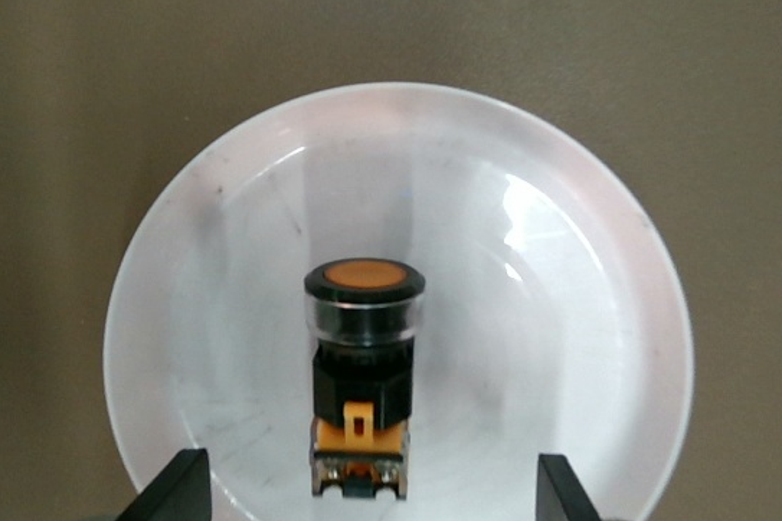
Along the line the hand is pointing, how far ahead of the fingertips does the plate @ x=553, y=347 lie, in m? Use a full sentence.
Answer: The approach depth from the fingertips to the plate @ x=553, y=347 is about 0.027 m.
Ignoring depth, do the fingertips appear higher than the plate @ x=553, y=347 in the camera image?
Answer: No.
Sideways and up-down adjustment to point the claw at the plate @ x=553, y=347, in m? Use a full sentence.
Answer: The alignment correction needed for the plate @ x=553, y=347 in the tool frame is 0.058 m to the right and 0.029 m up.
